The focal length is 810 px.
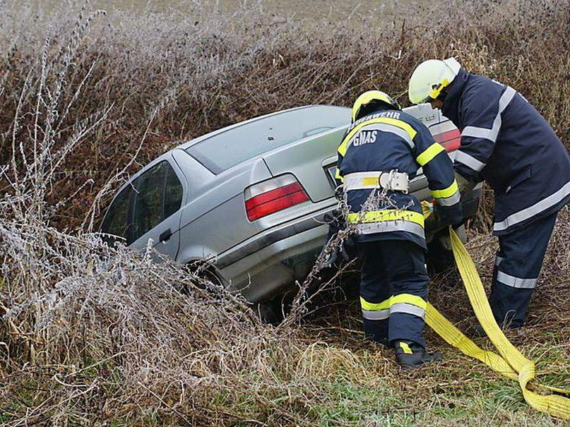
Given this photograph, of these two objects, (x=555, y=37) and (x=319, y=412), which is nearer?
(x=319, y=412)

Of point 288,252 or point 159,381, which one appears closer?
point 159,381

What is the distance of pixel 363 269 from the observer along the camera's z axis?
4.96 m

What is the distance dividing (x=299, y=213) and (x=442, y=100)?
1.15m

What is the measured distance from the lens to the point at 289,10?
1454 centimetres

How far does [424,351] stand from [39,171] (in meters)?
2.53

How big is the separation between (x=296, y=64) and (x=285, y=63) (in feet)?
0.66

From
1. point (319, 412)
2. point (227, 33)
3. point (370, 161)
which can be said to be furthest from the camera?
point (227, 33)

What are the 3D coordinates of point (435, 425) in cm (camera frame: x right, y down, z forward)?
(67, 95, 357)

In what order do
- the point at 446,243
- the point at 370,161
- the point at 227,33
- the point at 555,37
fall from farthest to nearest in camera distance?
the point at 227,33, the point at 555,37, the point at 446,243, the point at 370,161

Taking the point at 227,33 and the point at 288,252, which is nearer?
the point at 288,252

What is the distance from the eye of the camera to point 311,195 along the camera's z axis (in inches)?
193

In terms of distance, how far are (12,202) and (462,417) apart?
2761mm

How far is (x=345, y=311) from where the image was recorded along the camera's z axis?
5.68 meters

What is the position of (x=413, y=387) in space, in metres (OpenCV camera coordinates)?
(0.68, 0.92, 4.23)

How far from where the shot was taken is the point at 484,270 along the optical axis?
6.00 meters

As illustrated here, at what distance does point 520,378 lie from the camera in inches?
159

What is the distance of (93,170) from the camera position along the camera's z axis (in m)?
8.85

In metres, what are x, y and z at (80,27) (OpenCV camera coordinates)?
(-1.80, -1.64, 7.21)

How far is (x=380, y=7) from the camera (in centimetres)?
1305

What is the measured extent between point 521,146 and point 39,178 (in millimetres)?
2904

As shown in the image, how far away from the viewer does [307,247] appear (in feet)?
15.8

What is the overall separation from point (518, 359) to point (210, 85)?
7076 mm
